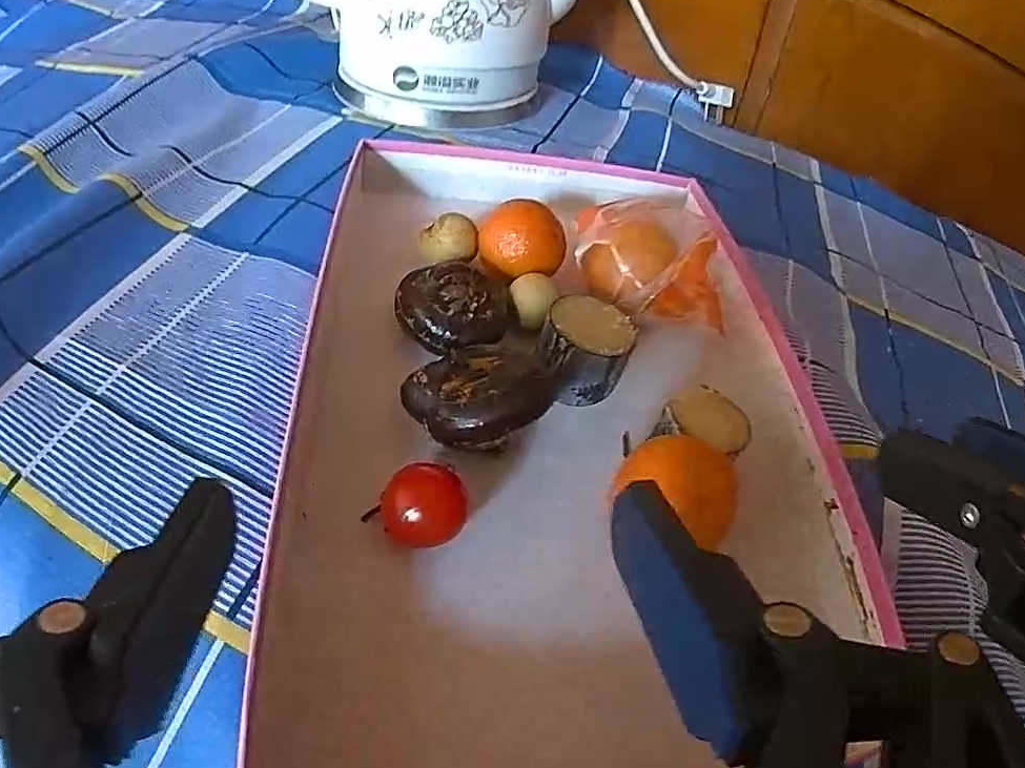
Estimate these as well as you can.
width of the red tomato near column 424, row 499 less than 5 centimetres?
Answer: Yes
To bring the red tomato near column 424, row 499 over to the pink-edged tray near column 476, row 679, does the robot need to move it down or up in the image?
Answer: down
